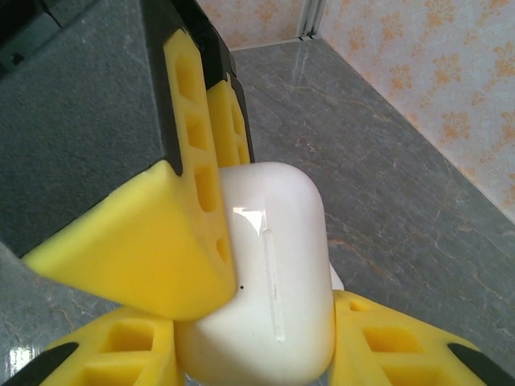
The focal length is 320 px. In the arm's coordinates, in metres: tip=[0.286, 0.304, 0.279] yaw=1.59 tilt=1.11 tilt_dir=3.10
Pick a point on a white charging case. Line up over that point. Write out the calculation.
White charging case: pixel (278, 266)
Where the gripper would land: (262, 308)
Gap right in the picture ≈ 0.001 m
Gap up in the picture ≈ 0.002 m
Picture right, in the arm's axes = (cos(yaw), sin(yaw)) = (cos(1.59), sin(1.59)) = (-0.019, 1.000)
Picture up, in the arm's axes = (-sin(yaw), cos(yaw)) = (-1.000, -0.019)
Move = gap right × picture right + gap up × picture up = 0.001 × (-0.019, 1.000) + 0.002 × (-1.000, -0.019) = (-0.002, 0.001) m
Target = tip + move = (0.286, 0.304) + (-0.002, 0.001) = (0.284, 0.305) m
Length of the move = √((-0.002)² + 0.001²) = 0.002 m
Lined up already (within 0.02 m)? 0.002 < 0.02, so yes
